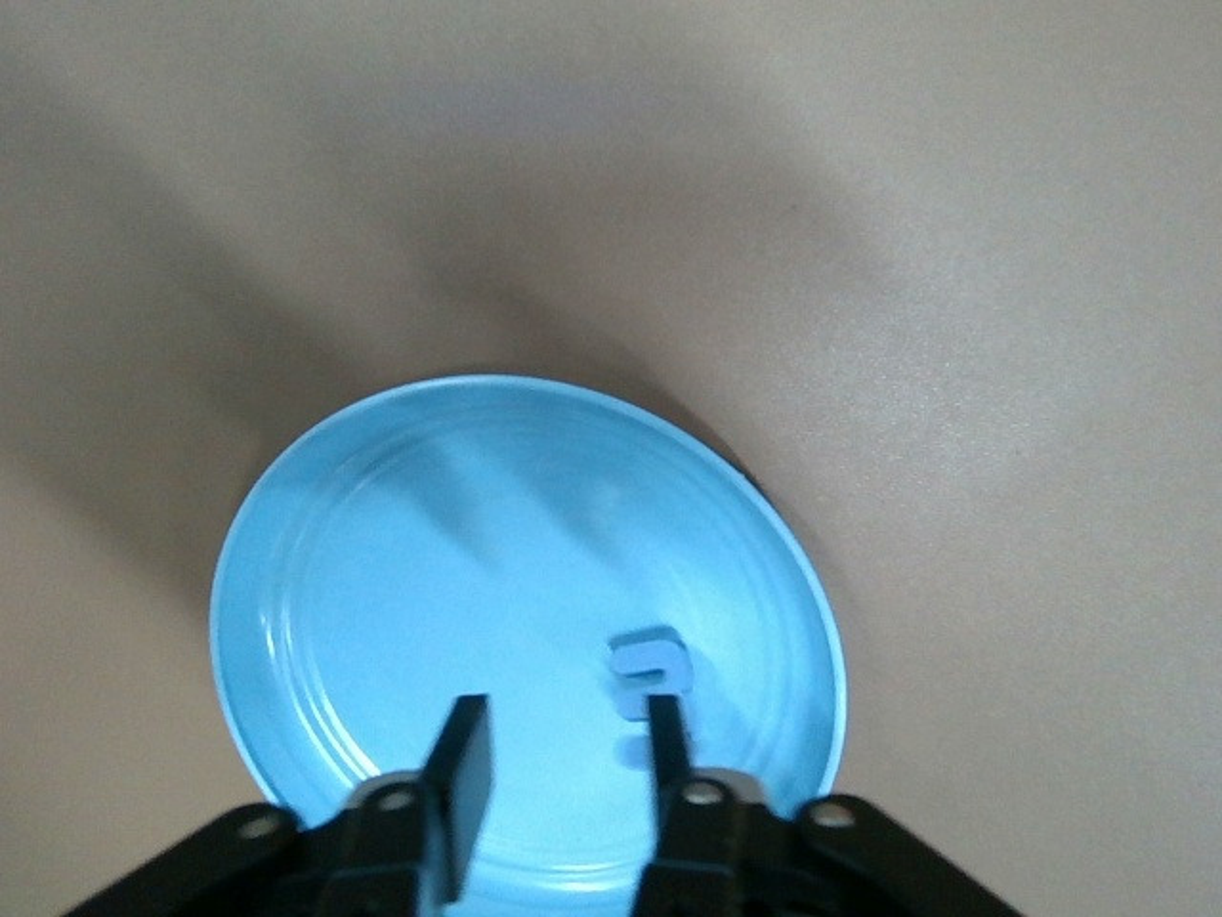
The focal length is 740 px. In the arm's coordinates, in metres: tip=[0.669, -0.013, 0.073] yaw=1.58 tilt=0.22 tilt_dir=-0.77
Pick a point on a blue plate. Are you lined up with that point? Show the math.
Blue plate: at (308, 518)
Spot straight below the gripper: (613, 591)
Error right in the picture ≈ -0.096 m
Error up in the picture ≈ 0.023 m
Picture right, in the arm's axes = (cos(yaw), sin(yaw)) = (cos(1.58), sin(1.58)) = (-0.009, 1.000)
Picture up, in the arm's axes = (-sin(yaw), cos(yaw)) = (-1.000, -0.009)
Move = error right × picture right + error up × picture up = -0.096 × (-0.009, 1.000) + 0.023 × (-1.000, -0.009) = (-0.022, -0.096) m
Goal = tip + move = (0.669, -0.013) + (-0.022, -0.096) = (0.647, -0.109) m
Length of the move = √((-0.022)² + (-0.096)²) = 0.098 m
Lined up (within 0.02 m)? 0.098 ≥ 0.02, so no
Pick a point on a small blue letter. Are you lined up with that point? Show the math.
Small blue letter: at (648, 665)
Spot straight below the gripper: (613, 591)
Error right in the picture ≈ 0.011 m
Error up in the picture ≈ -0.024 m
Picture right, in the arm's axes = (cos(yaw), sin(yaw)) = (cos(1.58), sin(1.58)) = (-0.009, 1.000)
Picture up, in the arm's axes = (-sin(yaw), cos(yaw)) = (-1.000, -0.009)
Move = error right × picture right + error up × picture up = 0.011 × (-0.009, 1.000) + (-0.024) × (-1.000, -0.009) = (0.024, 0.011) m
Goal = tip + move = (0.669, -0.013) + (0.024, 0.011) = (0.693, -0.002) m
Length of the move = √(0.024² + 0.011²) = 0.026 m
Lined up (within 0.02 m)? 0.026 ≥ 0.02, so no
